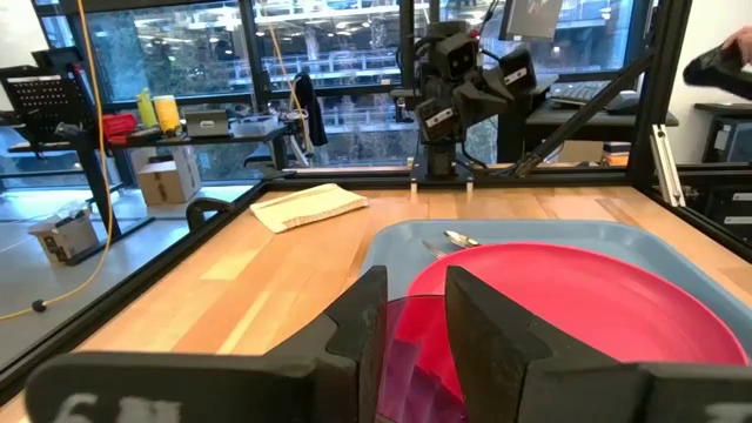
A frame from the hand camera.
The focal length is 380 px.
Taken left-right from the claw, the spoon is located 0.10 meters right.
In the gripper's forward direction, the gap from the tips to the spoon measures 0.39 meters.
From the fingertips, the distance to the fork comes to 0.43 meters.
